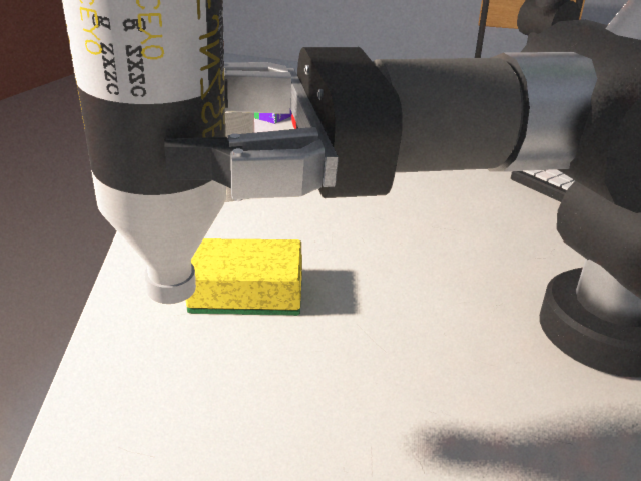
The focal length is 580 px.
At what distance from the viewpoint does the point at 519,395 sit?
45.7 centimetres

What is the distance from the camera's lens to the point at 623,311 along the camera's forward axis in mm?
469

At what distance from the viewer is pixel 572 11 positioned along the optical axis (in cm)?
101.5

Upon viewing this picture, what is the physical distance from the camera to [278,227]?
0.665 meters

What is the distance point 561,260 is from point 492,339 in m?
0.160

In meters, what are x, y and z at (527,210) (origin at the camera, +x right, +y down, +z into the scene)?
(0.243, -0.035, 0.706)

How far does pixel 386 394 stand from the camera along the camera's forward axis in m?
0.454

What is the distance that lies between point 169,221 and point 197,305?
0.819 feet

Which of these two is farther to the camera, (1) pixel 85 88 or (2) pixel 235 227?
(2) pixel 235 227

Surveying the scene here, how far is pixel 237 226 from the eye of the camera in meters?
0.665

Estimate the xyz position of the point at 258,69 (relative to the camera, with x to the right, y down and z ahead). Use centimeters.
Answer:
(-3.6, -10.0, 34.1)

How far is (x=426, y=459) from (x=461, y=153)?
8.53 inches

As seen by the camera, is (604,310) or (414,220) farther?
(414,220)

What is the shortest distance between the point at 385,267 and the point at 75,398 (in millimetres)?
315

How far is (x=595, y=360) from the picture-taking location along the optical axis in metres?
0.474

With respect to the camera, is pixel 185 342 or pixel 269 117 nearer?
pixel 185 342

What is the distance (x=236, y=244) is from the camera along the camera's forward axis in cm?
55.7

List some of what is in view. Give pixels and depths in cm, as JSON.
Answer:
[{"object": "sponge", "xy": [247, 277], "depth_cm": 51.1}, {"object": "bottle", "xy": [141, 105], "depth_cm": 25.0}]
